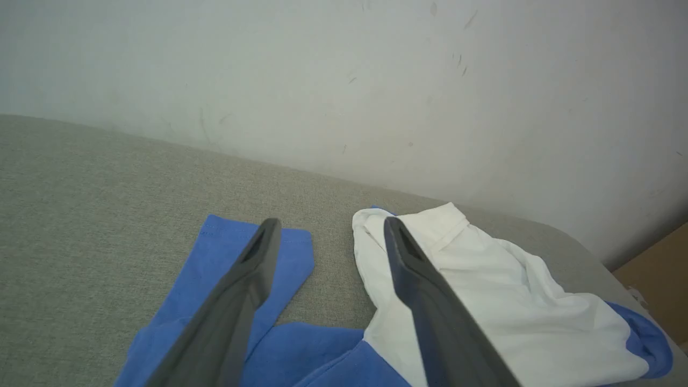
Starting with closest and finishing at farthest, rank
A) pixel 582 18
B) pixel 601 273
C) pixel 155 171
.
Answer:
pixel 155 171 < pixel 582 18 < pixel 601 273

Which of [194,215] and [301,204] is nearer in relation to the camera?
[194,215]

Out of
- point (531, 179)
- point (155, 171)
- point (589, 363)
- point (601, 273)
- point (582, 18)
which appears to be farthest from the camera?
point (531, 179)

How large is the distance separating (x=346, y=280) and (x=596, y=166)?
71.4cm

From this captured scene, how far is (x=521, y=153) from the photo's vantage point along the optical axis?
0.567m

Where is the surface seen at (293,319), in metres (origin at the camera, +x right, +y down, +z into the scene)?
(-0.037, 0.103, 0.208)

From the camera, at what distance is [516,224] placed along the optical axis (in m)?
0.481

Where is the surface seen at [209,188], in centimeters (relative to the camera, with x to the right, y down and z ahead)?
(-14.9, 0.1, 30.2)

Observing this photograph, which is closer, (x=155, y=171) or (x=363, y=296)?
(x=363, y=296)

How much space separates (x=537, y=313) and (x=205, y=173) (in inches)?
15.45

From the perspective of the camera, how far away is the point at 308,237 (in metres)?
0.276

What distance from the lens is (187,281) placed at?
0.202 metres

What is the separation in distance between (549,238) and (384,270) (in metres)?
0.420

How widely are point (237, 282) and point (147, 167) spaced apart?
30.4 cm

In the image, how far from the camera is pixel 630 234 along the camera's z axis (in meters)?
0.806

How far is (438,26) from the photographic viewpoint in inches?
15.83

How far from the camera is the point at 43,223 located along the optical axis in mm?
206

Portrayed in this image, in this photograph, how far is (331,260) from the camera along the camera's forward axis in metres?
0.266

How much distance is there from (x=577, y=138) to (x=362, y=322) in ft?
2.065

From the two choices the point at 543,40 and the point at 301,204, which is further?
the point at 543,40

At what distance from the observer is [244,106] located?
0.461 metres

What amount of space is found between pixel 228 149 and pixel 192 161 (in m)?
0.175

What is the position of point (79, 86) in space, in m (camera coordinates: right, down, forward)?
(-0.429, -0.166, 0.416)
